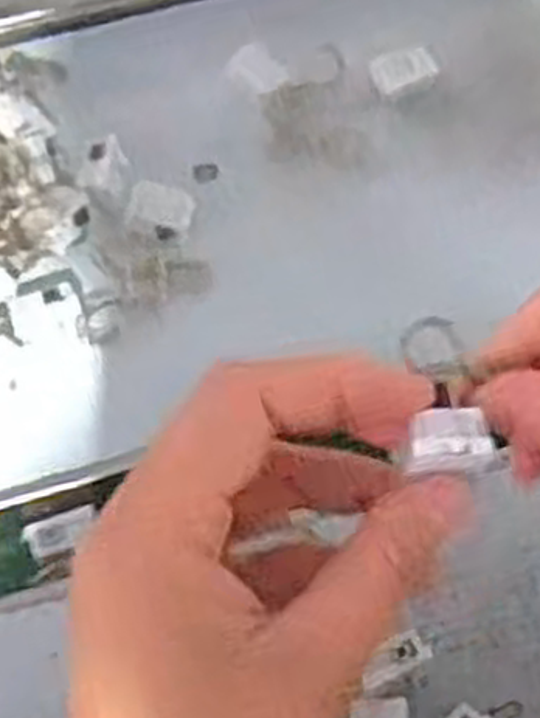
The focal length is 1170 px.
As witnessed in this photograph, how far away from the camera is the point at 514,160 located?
20.25 inches

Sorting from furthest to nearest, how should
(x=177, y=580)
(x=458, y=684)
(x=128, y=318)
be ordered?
(x=128, y=318) > (x=458, y=684) > (x=177, y=580)

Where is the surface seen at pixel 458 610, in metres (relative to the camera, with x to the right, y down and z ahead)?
(0.069, 0.092, 0.420)

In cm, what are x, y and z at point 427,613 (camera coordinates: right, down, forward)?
(5.7, 9.3, 42.1)

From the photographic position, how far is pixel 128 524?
25.8cm

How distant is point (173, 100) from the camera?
531 mm

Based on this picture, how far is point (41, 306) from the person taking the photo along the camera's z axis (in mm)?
473

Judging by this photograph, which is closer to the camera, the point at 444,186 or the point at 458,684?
the point at 458,684

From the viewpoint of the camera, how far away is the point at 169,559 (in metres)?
0.25

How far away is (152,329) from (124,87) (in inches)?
4.90

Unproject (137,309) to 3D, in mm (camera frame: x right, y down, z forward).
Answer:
(-54, -20, 482)

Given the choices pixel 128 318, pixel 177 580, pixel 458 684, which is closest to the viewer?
pixel 177 580

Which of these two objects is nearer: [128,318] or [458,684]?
[458,684]

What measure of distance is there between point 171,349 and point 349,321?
3.09 inches

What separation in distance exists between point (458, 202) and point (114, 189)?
149 millimetres

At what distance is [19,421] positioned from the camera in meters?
0.47

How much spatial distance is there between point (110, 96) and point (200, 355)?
13.4 centimetres

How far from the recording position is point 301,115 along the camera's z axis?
517mm

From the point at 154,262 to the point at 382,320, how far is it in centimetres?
10.1

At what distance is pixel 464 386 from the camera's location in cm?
28.4

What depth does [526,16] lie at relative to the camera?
0.55m

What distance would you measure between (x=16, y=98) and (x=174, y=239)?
100 mm

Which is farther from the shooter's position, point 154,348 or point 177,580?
point 154,348
